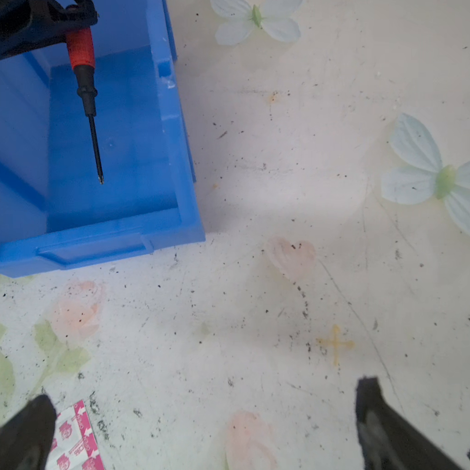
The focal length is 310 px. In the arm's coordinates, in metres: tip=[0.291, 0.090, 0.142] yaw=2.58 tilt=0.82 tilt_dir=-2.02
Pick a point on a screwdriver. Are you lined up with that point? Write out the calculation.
Screwdriver: at (82, 70)
Spot straight below the gripper: (226, 376)
Gap right in the image ≈ -0.088 m
Gap up in the image ≈ 0.187 m
Image right, in the arm's axes = (cos(yaw), sin(yaw)) = (cos(2.58), sin(2.58)) = (-0.846, 0.533)
Image up, in the arm's axes = (-sin(yaw), cos(yaw)) = (-0.533, -0.846)
Move = gap right × image right + gap up × image up = -0.088 × (-0.846, 0.533) + 0.187 × (-0.533, -0.846) = (-0.025, -0.205) m
Target = tip + move = (0.291, 0.090) + (-0.025, -0.205) = (0.266, -0.115) m
Length of the move = √((-0.025)² + (-0.205)²) = 0.207 m
Lined up (within 0.02 m)? 0.207 ≥ 0.02, so no
